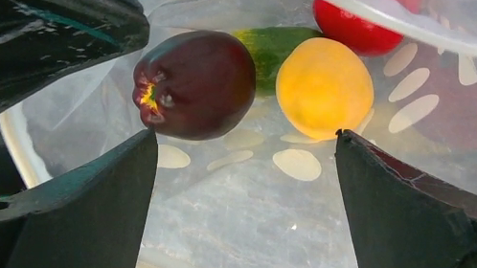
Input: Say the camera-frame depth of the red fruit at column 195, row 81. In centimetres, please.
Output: About 22.1 centimetres from the camera.
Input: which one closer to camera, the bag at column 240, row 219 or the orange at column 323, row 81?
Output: The orange is closer.
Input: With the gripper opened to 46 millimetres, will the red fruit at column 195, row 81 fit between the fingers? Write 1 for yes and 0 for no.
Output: 0
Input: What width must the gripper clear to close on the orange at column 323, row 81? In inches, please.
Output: Something like 2.4 inches.
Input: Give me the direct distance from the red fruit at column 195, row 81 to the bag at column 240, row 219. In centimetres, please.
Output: Best guess: 19.1 centimetres.
